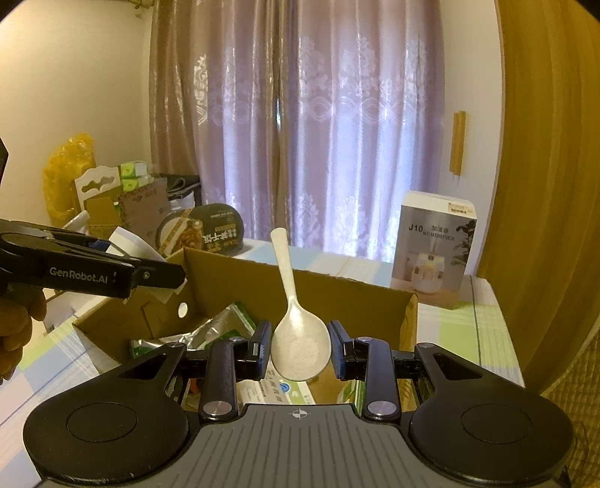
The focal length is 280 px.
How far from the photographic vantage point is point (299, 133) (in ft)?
4.358

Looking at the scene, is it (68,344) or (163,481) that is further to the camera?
(68,344)

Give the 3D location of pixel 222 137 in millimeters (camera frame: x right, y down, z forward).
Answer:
(-459, -724, 1499)

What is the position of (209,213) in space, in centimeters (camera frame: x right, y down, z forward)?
(-20.3, -10.5, 60.0)

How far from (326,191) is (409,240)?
1.096 meters

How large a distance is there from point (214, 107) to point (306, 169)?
0.693 meters

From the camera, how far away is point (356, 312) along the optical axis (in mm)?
330

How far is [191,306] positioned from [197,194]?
1.341 m

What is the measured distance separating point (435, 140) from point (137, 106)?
190.4 centimetres

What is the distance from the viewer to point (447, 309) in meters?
0.468

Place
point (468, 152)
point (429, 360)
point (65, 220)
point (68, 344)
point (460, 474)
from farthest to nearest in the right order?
point (65, 220) > point (468, 152) > point (68, 344) > point (429, 360) > point (460, 474)

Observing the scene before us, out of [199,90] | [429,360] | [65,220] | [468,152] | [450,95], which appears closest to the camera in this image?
[429,360]

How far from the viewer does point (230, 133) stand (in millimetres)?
1453

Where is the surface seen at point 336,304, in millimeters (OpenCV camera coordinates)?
(44, 53, 337)

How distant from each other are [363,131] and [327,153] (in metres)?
0.232

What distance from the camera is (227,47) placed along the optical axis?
1.204 meters

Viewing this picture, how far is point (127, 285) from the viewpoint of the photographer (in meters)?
0.131

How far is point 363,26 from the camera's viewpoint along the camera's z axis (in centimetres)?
98.8

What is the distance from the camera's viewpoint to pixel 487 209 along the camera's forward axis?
51.8cm

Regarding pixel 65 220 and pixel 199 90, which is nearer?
pixel 65 220

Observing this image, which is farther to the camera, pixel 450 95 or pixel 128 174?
pixel 128 174

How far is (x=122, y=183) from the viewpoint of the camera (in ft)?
4.197

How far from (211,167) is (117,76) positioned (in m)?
1.008
